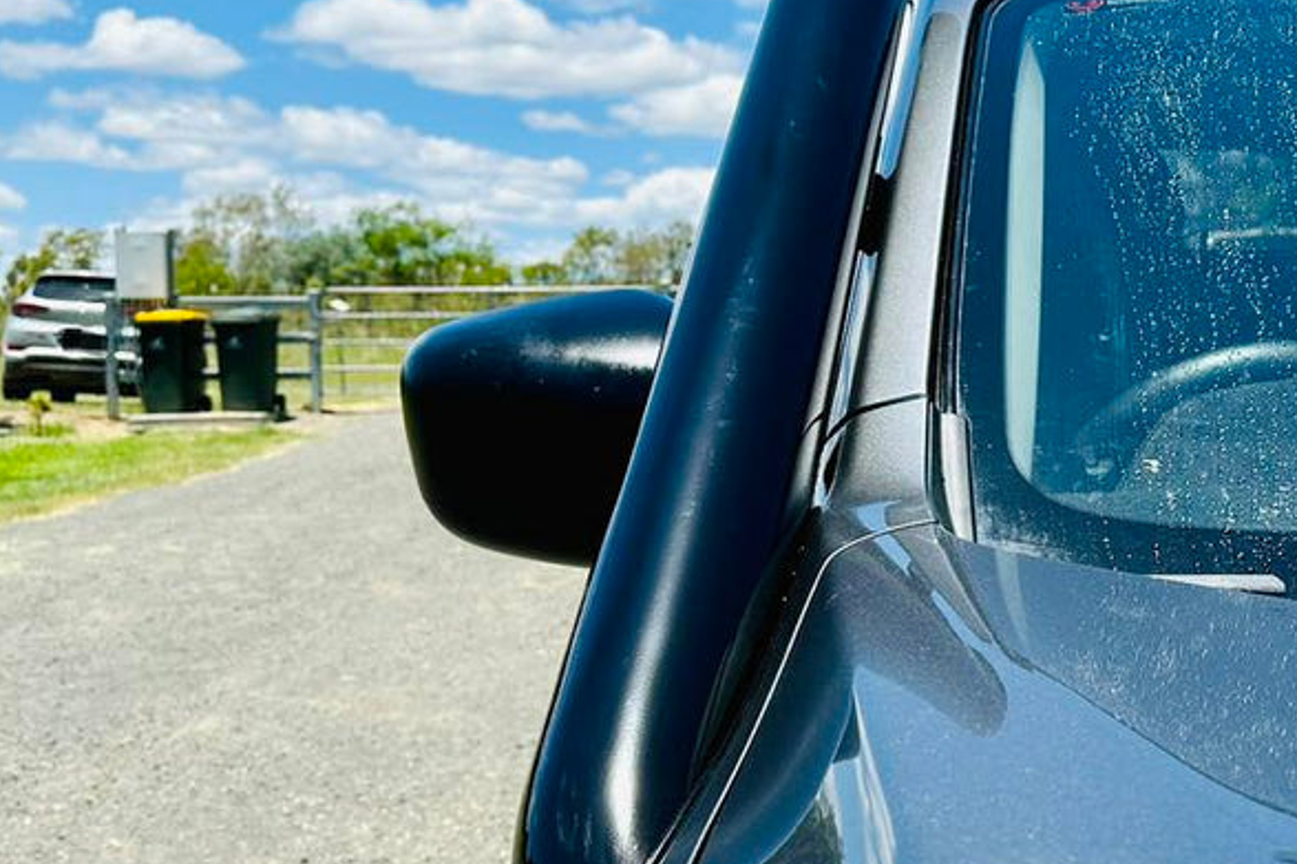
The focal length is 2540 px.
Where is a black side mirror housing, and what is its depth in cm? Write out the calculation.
Pixel: (533, 418)
Opposite edges: (454, 531), (624, 290)
Size in the image = √((624 − 454)² + (531 − 290)²) = 295 px
Actual size ≈ 29.1 cm
Depth = focal length × actual size ÷ size in the image = 2540 × 29.1 ÷ 295 = 250.6 cm
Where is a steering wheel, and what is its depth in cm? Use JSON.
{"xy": [1214, 378], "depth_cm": 248.5}
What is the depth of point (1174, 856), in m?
2.131
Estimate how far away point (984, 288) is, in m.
2.496
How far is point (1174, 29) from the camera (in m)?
2.610
